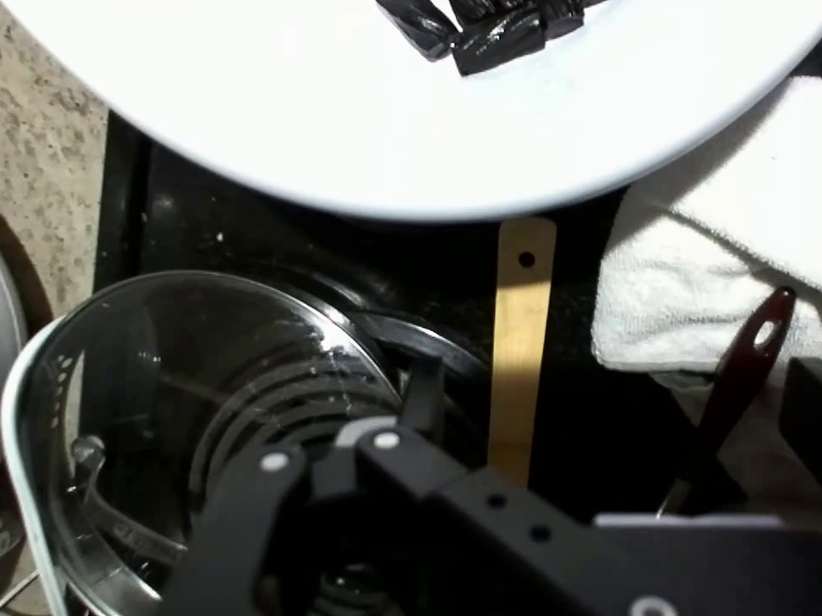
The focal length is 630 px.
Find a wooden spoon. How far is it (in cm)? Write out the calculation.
Pixel: (521, 343)
Opposite edges: (492, 347), (545, 352)
Apparent size = √((545 - 492)² + (352 - 347)²) = 53 px
True size ≈ 2.7 cm
Depth = focal length · true size / apparent size = 630 · 2.7 / 53 = 32.1 cm
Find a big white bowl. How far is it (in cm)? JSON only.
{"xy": [421, 153], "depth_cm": 18.4}
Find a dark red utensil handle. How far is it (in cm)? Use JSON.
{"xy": [737, 385], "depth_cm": 27.4}
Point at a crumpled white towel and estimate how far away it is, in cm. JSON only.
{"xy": [797, 197], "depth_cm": 22.5}
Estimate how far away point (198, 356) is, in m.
0.33
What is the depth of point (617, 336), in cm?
28.5
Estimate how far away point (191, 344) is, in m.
0.33
